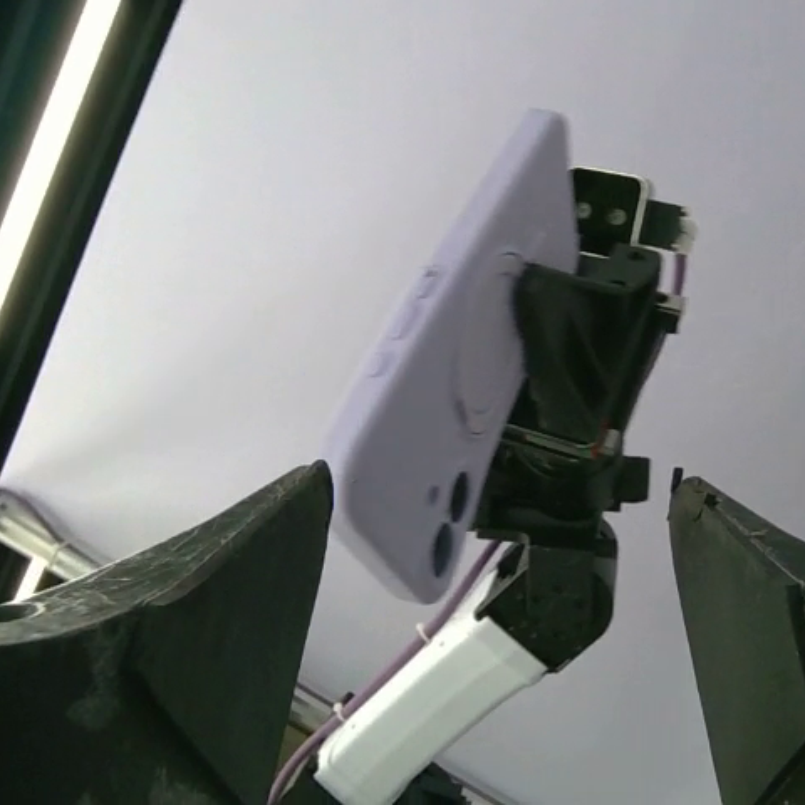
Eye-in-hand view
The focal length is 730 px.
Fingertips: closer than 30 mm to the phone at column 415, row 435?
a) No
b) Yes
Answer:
a
